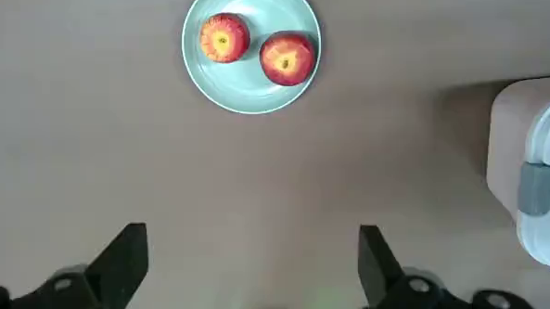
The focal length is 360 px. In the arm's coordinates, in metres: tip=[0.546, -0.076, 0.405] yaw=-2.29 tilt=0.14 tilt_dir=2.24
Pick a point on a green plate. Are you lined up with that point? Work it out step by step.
Green plate: at (271, 6)
Where the gripper would land: (279, 83)
Error right in the image ≈ -0.012 m
Error up in the image ≈ 0.101 m
Image right, in the arm's axes = (cos(yaw), sin(yaw)) = (cos(-2.29), sin(-2.29)) = (-0.659, -0.752)
Image up, in the arm's axes = (-sin(yaw), cos(yaw)) = (0.752, -0.659)
Move = error right × image right + error up × image up = -0.012 × (-0.659, -0.752) + 0.101 × (0.752, -0.659) = (0.084, -0.058) m
New position = tip + move = (0.546, -0.076) + (0.084, -0.058) = (0.630, -0.134) m
Length of the move = √(0.084² + (-0.058)²) = 0.102 m
Lined up (within 0.02 m)? 0.102 ≥ 0.02, so no
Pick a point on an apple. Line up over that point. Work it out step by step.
Apple: at (223, 32)
Where the gripper would land: (279, 83)
Error right in the image ≈ -0.072 m
Error up in the image ≈ 0.069 m
Image right, in the arm's axes = (cos(yaw), sin(yaw)) = (cos(-2.29), sin(-2.29)) = (-0.659, -0.752)
Image up, in the arm's axes = (-sin(yaw), cos(yaw)) = (0.752, -0.659)
Move = error right × image right + error up × image up = -0.072 × (-0.659, -0.752) + 0.069 × (0.752, -0.659) = (0.099, 0.009) m
New position = tip + move = (0.546, -0.076) + (0.099, 0.009) = (0.645, -0.067) m
Length of the move = √(0.099² + 0.009²) = 0.099 m
Lined up already (within 0.02 m)? 0.099 ≥ 0.02, so no
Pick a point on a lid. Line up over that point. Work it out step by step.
Lid: at (543, 196)
Where the gripper would land: (279, 83)
Error right in the image ≈ 0.305 m
Error up in the image ≈ -0.109 m
Image right, in the arm's axes = (cos(yaw), sin(yaw)) = (cos(-2.29), sin(-2.29)) = (-0.659, -0.752)
Image up, in the arm's axes = (-sin(yaw), cos(yaw)) = (0.752, -0.659)
Move = error right × image right + error up × image up = 0.305 × (-0.659, -0.752) + (-0.109) × (0.752, -0.659) = (-0.283, -0.158) m
New position = tip + move = (0.546, -0.076) + (-0.283, -0.158) = (0.263, -0.234) m
Length of the move = √((-0.283)² + (-0.158)²) = 0.324 m
Lined up already (within 0.02 m)? 0.324 ≥ 0.02, so no
